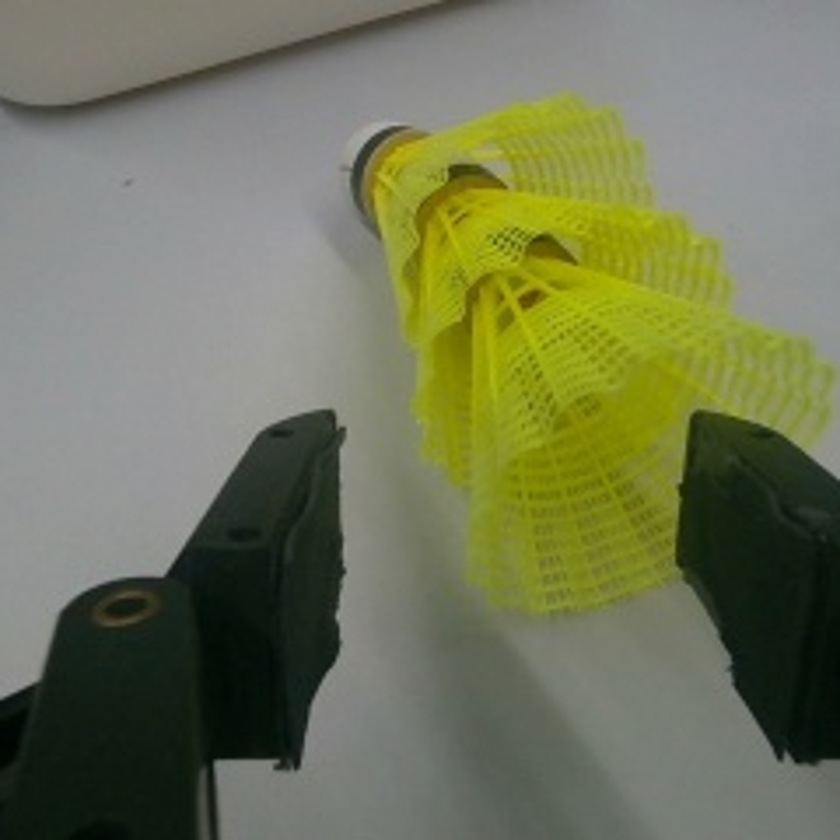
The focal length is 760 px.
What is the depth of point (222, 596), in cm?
7.1
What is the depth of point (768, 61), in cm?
26.2
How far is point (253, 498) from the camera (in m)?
0.080
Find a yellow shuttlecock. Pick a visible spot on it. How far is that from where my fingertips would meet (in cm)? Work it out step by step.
Where the fingertips would meet: at (506, 464), depth ≈ 11.2 cm
Yellow shuttlecock: at (579, 341), depth ≈ 12.1 cm
Ahead = object depth − fingertip depth = 12.1 − 11.2 = 0.9 cm
Right of the fingertips ≈ 1.2 cm
Down from the fingertips ≈ -1.9 cm
Straight-line distance = √(ahead² + right² + down²) = √(0.9² + 1.2² + (-1.9)²) = 2.4 cm
